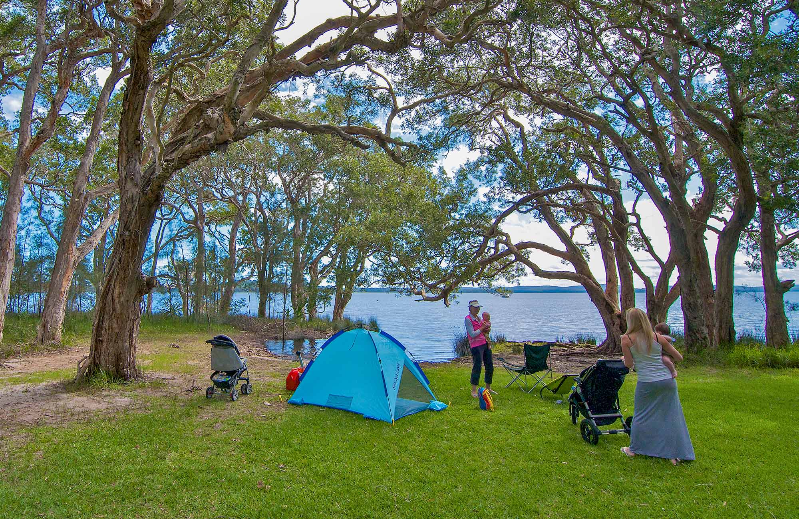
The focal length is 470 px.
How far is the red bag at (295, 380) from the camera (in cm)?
754.3
